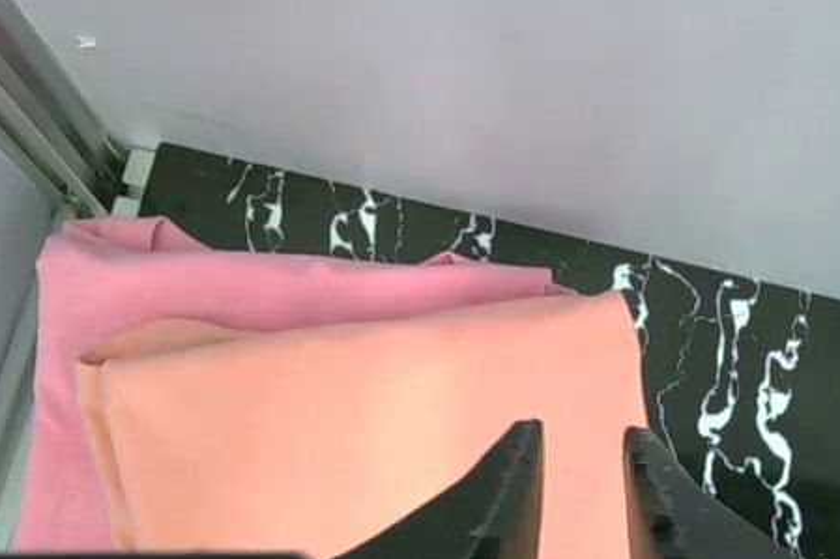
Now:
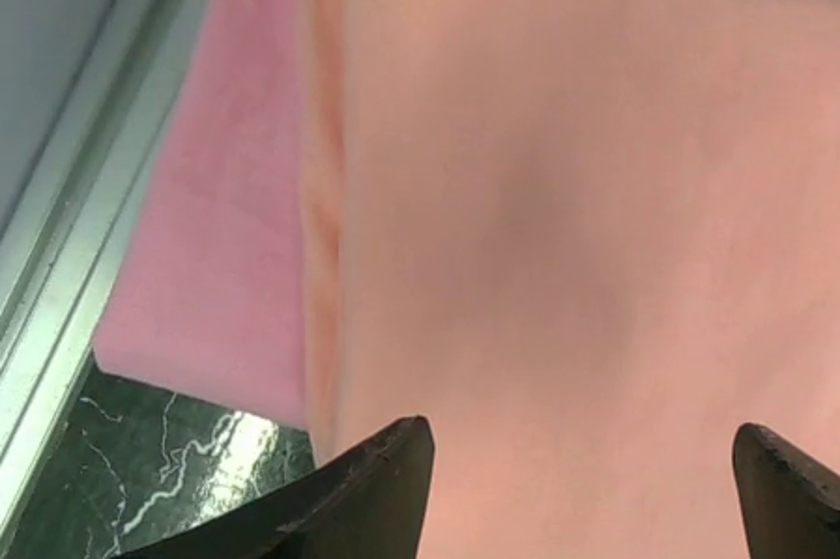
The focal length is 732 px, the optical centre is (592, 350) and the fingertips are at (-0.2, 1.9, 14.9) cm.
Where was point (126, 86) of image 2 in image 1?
out of view
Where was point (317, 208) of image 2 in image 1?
[125, 540]
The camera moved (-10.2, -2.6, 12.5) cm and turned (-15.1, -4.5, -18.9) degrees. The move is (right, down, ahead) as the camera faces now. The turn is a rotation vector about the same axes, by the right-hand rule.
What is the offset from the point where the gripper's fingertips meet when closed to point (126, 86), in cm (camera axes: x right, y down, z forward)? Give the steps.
Match in image 1: out of view, so can't triangulate
Estimated depth ~ 25.9 cm
Right of the camera ~ -16.7 cm
Down from the camera ~ -9.5 cm
Offset = (right, down, depth) - fingertips = (-16.7, -9.5, 25.9) - (-0.2, 1.9, 14.9) = (-16.5, -11.4, 11.0) cm
Between the fingers? no
